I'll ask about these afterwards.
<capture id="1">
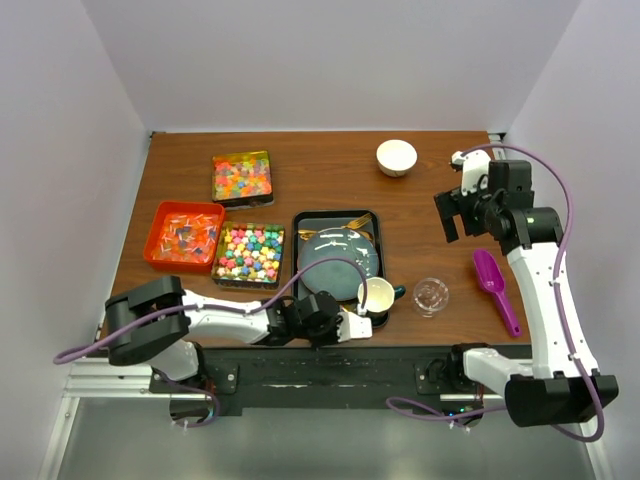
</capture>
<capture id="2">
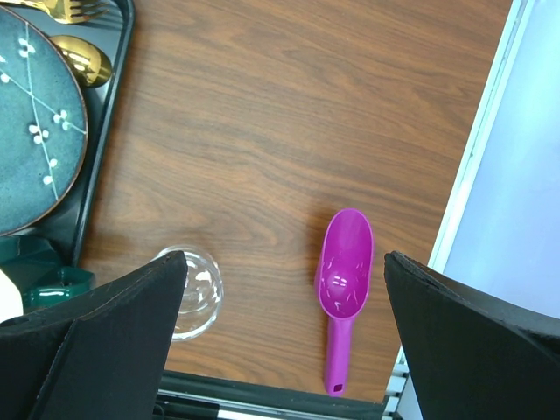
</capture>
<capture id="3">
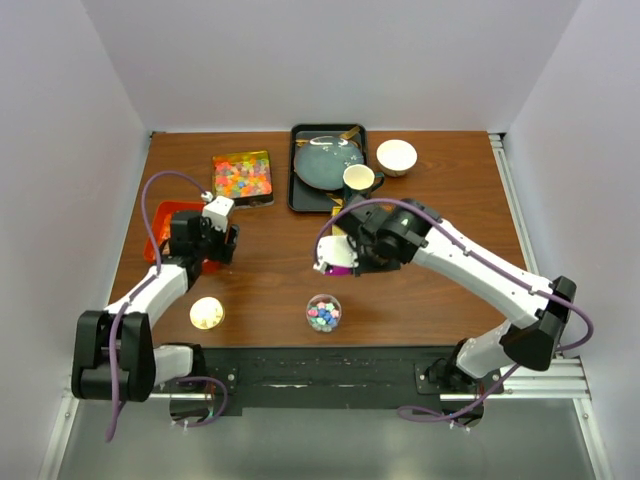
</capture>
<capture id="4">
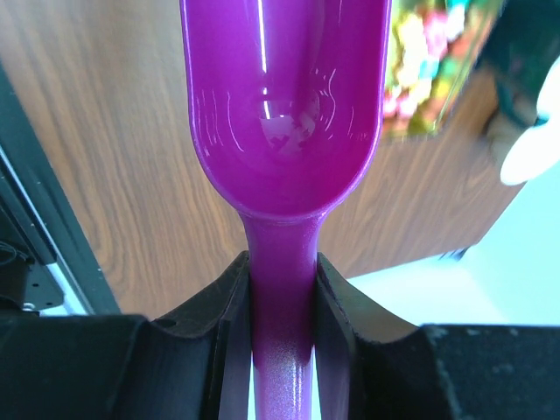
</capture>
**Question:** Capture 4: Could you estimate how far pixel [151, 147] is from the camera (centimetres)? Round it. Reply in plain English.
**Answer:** 32 cm, roughly.

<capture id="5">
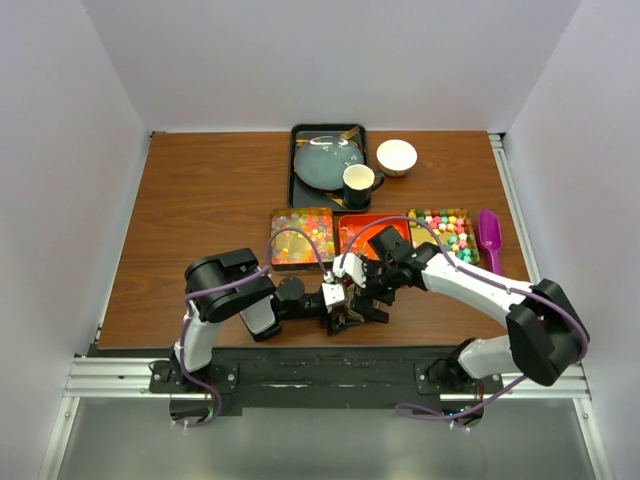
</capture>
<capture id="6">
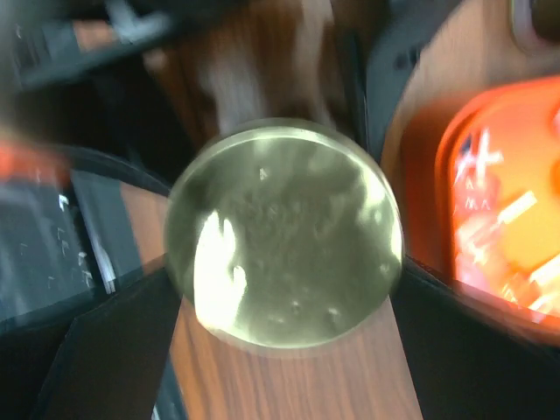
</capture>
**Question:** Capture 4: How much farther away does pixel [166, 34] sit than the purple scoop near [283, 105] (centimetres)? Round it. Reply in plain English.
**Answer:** 14 cm, approximately.

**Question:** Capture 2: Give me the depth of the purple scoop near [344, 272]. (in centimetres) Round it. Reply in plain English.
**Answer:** Roughly 39 cm from the viewpoint.

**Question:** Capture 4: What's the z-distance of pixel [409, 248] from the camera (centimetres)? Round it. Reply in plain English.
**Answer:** I'd say 65 cm.

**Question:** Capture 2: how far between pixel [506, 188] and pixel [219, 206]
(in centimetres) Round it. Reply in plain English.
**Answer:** About 35 cm apart.

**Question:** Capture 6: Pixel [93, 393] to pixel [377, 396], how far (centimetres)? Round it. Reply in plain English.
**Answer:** Looks like 19 cm.

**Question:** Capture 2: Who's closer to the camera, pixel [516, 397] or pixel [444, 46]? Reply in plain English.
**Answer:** Pixel [516, 397] is in front.

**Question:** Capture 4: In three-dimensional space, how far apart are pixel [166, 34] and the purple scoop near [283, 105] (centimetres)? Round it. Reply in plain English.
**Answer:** Just about 19 cm.

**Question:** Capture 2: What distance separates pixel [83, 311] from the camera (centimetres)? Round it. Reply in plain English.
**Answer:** 8 cm.

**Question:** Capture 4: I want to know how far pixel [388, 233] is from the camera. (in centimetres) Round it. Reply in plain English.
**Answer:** Its depth is about 58 cm.

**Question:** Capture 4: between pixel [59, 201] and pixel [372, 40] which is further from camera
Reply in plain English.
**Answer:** Pixel [59, 201], I'd say.

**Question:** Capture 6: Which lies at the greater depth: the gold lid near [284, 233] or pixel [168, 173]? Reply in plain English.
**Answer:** The more distant is pixel [168, 173].

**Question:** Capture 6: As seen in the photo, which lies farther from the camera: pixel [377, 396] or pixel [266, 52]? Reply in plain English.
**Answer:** Pixel [377, 396], by depth.

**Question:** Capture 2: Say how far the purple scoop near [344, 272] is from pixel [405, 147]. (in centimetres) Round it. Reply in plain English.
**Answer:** roughly 17 cm

